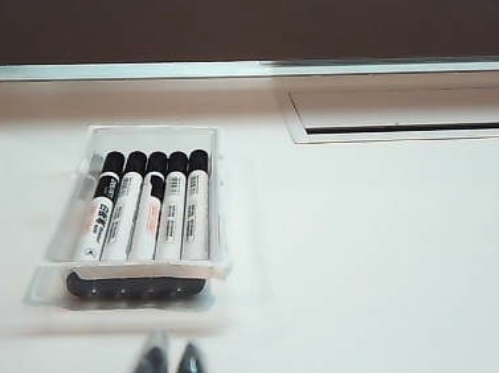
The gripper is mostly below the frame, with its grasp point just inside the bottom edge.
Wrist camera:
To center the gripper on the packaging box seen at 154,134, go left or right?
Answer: Left
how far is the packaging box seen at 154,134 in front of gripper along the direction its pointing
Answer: 36.0 centimetres
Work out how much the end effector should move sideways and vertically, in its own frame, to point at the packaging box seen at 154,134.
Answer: 5.6 centimetres left, then 16.1 centimetres down
